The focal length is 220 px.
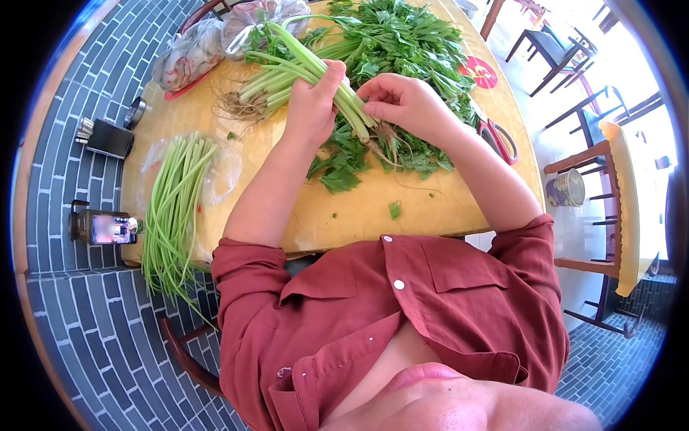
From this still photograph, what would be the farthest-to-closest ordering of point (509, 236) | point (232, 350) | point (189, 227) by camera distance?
point (189, 227) → point (509, 236) → point (232, 350)

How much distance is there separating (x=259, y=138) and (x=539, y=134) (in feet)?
4.988

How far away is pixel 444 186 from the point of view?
344 millimetres

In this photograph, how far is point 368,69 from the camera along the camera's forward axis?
0.283 m

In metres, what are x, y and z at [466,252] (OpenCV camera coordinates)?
(0.162, 0.044, 0.263)

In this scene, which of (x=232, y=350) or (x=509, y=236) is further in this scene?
(x=509, y=236)

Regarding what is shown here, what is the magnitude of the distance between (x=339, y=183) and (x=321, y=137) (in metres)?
0.090

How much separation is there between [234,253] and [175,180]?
0.850ft

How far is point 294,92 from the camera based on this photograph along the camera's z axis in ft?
0.771

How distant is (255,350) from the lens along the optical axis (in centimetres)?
17.2

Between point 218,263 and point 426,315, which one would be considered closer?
point 426,315

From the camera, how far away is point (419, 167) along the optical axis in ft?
1.086

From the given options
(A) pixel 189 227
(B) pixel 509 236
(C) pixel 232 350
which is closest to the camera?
(C) pixel 232 350

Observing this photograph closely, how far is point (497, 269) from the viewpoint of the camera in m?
0.228

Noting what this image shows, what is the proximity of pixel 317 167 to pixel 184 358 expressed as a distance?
68.6cm

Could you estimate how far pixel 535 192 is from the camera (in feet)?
1.040

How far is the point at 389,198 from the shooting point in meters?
0.350

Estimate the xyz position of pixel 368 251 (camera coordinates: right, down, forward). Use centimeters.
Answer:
(2.9, 4.2, 28.8)

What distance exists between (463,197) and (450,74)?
0.744 ft

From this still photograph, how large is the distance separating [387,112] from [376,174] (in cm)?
13.6

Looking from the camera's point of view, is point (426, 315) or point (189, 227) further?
point (189, 227)

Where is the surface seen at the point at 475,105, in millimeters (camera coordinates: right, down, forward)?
(246, -218, 327)

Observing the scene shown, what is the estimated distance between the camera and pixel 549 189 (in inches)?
34.72
